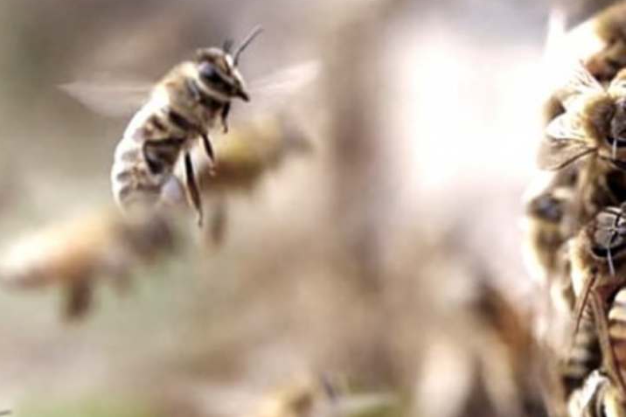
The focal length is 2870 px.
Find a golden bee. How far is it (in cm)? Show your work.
Position in the image: (177, 127)
Endpoints: (121, 207), (257, 28)
Size in the image = sqrt((257 - 121)^2 + (207 - 28)^2) = 225 px
Physical size: about 1.5 cm
Distance from the camera = focal length * physical size / size in the image = 2870 * 1.5 / 225 = 19.1 cm
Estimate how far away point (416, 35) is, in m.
0.258
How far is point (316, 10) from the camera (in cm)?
25.0
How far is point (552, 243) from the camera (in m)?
0.202
